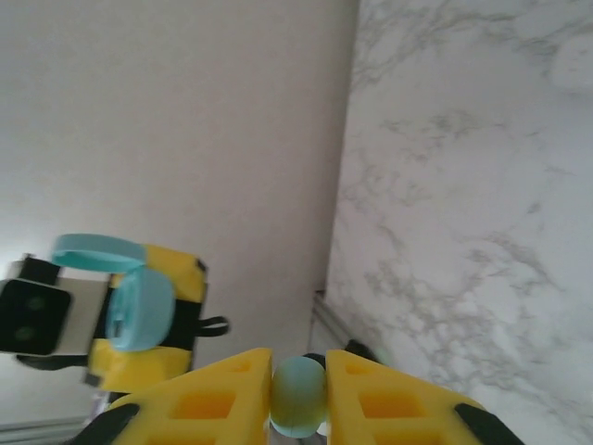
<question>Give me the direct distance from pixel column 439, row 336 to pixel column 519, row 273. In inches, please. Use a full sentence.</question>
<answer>Pixel column 519, row 273 lies at a distance from pixel column 439, row 336 of about 5.7 inches.</answer>
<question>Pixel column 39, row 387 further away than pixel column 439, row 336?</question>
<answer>yes</answer>
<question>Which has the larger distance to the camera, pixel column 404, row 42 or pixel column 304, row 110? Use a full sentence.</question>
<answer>When pixel column 404, row 42 and pixel column 304, row 110 are compared by camera distance, the farther is pixel column 304, row 110.</answer>
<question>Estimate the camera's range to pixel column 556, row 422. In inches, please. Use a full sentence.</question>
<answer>From where the picture was taken, pixel column 556, row 422 is about 12.2 inches away.</answer>
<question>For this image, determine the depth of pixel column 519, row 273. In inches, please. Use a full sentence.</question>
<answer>Pixel column 519, row 273 is at a depth of 13.8 inches.</answer>
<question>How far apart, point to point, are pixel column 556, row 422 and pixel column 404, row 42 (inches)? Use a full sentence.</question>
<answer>Measured point to point, pixel column 556, row 422 and pixel column 404, row 42 are 20.6 inches apart.</answer>
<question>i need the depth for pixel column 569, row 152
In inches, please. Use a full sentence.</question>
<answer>The depth of pixel column 569, row 152 is 12.3 inches.</answer>
